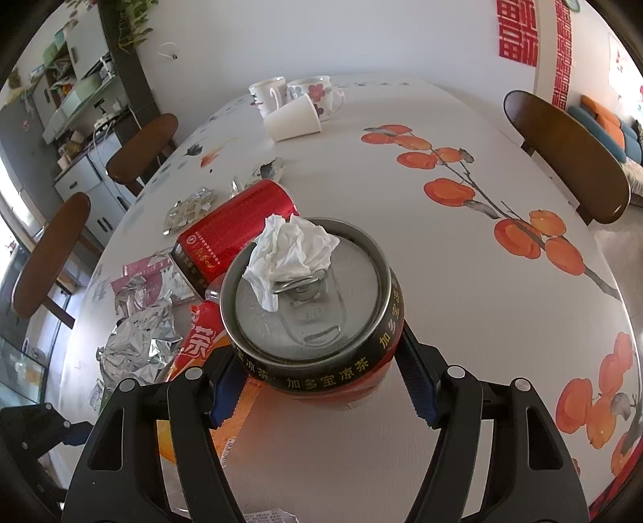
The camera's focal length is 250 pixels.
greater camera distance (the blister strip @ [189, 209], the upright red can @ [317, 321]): The blister strip.
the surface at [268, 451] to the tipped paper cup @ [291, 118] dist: 0.44 meters.
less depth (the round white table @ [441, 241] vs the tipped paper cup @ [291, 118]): The round white table.
